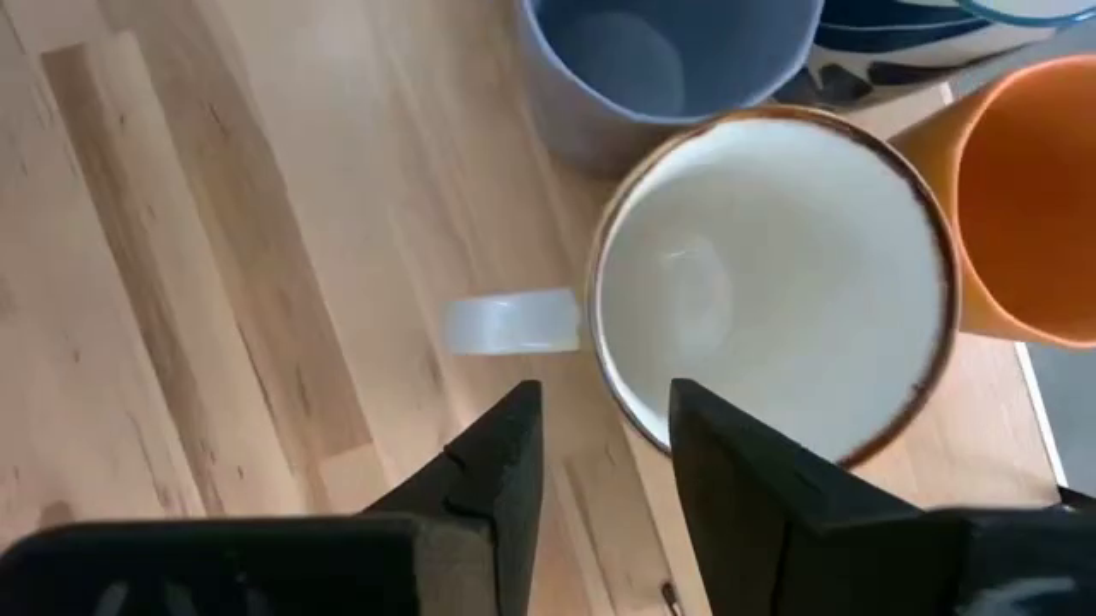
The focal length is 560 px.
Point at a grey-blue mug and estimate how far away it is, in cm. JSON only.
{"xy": [667, 62], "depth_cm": 24.7}
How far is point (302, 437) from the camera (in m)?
0.279
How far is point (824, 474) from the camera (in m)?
0.069
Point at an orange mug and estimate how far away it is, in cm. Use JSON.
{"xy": [1028, 189], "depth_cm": 21.0}
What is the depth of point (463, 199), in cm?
28.7
